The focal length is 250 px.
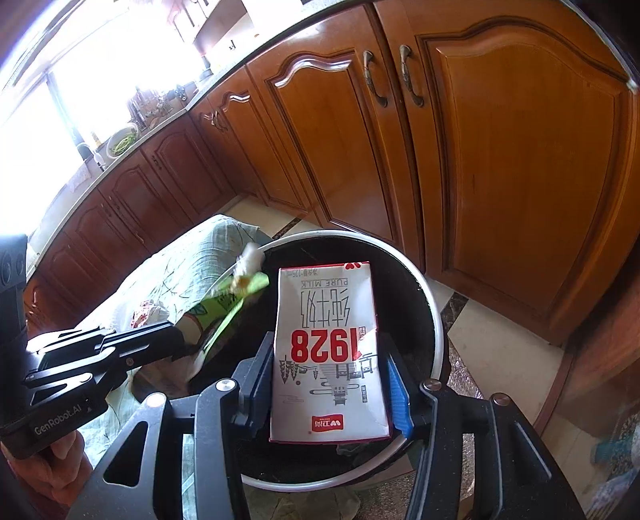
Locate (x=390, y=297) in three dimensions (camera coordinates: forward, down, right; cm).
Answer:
(20.4, 2.0, 5.5)

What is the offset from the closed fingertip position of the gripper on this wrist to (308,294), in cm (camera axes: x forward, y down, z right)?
(-1.3, -2.7, -0.9)

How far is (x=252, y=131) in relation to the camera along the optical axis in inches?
30.48

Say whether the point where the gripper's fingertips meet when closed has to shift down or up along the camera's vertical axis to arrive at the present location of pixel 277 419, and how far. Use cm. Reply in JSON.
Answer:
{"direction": "down", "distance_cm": 2.2}

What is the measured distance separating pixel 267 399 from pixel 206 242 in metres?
0.311

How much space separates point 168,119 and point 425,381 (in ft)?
5.373

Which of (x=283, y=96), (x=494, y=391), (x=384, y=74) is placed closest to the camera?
(x=384, y=74)

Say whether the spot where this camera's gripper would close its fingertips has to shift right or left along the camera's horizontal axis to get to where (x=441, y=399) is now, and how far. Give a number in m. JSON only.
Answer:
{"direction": "right", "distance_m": 0.038}

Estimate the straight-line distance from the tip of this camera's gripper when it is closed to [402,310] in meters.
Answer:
0.091

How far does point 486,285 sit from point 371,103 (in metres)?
0.481

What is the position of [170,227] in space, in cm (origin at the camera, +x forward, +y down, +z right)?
(132.9, -30.3, -98.5)

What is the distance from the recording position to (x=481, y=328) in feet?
1.798

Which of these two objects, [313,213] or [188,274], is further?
[313,213]

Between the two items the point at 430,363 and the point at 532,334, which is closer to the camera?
the point at 430,363

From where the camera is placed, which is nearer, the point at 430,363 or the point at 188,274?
the point at 430,363

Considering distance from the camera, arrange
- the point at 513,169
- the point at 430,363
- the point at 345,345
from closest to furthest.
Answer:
the point at 345,345
the point at 430,363
the point at 513,169

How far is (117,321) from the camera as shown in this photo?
0.315 m

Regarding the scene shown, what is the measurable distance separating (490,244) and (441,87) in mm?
318

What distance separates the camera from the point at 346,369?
3.85 inches

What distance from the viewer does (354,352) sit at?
0.102 metres

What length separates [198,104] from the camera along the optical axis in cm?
90.1

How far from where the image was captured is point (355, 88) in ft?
1.213

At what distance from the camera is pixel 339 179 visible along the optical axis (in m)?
0.653

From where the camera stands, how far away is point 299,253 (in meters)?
0.226

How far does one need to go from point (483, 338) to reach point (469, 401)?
0.599 meters

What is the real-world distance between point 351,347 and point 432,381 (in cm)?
3.8

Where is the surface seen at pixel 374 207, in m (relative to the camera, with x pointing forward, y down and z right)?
(0.633, -0.180, 0.131)
